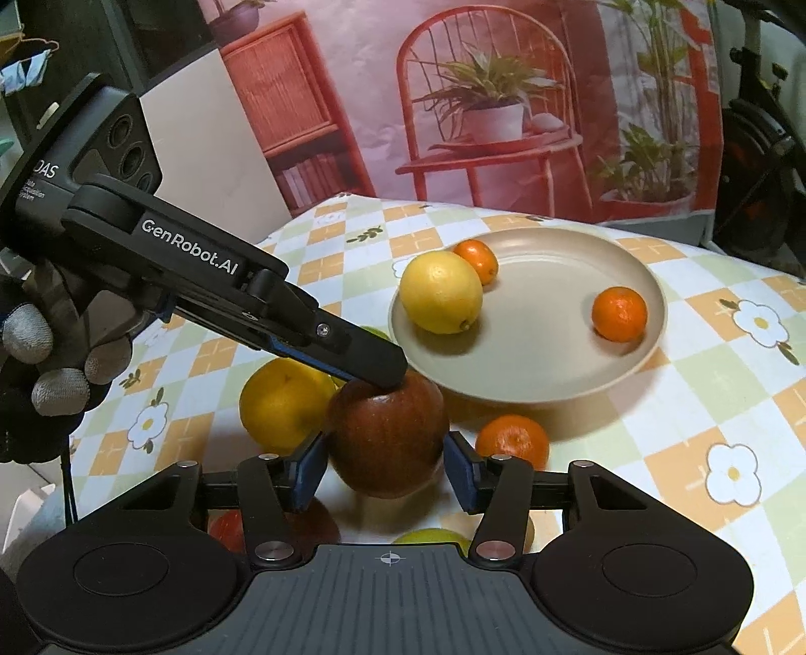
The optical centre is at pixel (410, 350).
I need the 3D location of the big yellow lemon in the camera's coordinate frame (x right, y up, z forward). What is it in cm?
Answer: [3.5, 3.7, 23.4]
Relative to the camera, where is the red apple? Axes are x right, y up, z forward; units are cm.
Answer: [0.1, -3.0, 12.7]
